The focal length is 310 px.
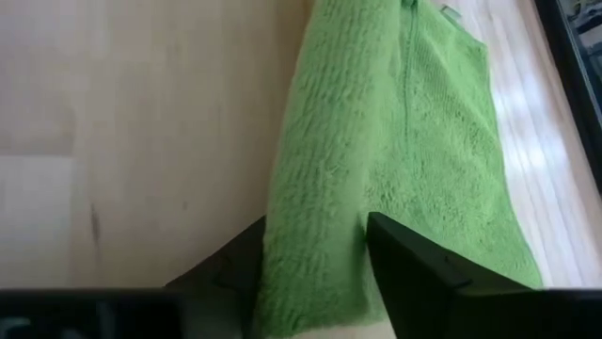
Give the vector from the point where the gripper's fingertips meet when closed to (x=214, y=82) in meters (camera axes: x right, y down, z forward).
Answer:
(-0.042, -0.052, 0.006)

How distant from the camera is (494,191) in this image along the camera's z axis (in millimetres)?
200

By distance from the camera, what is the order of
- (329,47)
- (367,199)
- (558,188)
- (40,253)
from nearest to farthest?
(40,253) → (329,47) → (367,199) → (558,188)

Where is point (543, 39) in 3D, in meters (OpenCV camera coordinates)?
(0.306, -0.166, 0.379)

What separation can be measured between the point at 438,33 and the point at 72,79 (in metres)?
0.206

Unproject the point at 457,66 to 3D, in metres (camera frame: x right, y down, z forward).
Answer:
(0.110, -0.073, 0.211)

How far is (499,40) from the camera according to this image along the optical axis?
29.3cm

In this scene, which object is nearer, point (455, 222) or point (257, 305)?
point (257, 305)

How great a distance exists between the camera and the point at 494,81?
261mm

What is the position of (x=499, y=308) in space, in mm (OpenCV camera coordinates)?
(33, 22, 49)

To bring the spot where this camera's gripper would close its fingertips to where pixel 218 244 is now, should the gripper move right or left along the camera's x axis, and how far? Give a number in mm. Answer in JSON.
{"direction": "left", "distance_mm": 37}

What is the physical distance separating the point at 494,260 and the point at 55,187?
0.214 meters

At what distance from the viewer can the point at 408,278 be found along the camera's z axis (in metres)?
0.079

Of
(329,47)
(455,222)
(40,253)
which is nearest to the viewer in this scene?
(40,253)

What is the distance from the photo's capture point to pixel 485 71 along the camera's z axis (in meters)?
0.241

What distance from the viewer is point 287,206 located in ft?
0.291

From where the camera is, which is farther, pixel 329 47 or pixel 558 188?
pixel 558 188

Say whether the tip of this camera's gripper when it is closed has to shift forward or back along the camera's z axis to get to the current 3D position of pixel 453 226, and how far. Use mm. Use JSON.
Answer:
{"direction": "forward", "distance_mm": 57}

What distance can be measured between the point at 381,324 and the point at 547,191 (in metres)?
0.234

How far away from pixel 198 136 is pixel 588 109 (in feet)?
1.485

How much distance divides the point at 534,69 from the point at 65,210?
1.394 ft

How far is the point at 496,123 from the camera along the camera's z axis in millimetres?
229

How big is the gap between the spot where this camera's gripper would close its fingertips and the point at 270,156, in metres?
0.034

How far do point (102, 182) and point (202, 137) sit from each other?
0.110ft

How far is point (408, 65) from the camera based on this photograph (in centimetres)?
17.6

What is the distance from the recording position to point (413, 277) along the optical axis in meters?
0.076

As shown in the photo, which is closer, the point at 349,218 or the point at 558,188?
the point at 349,218
